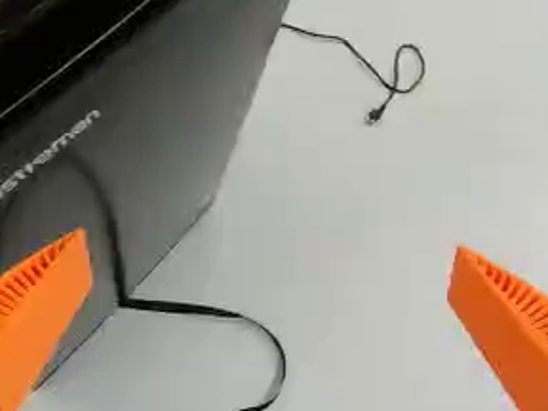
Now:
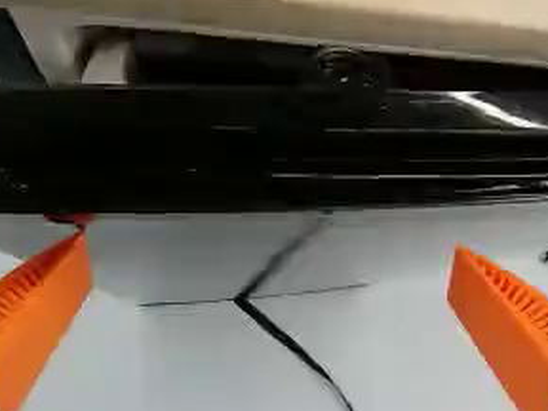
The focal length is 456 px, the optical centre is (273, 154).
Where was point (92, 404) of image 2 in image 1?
out of view
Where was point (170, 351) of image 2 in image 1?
hidden
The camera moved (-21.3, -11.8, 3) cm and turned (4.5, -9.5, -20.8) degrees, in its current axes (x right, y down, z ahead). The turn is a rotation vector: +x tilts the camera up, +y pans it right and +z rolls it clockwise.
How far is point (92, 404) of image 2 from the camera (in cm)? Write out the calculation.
Match in image 1: out of view, so can't triangulate
Depth ≈ 76.5 cm
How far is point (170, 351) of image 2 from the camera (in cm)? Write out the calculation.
Match in image 1: hidden, so can't triangulate
Depth ≈ 81.8 cm
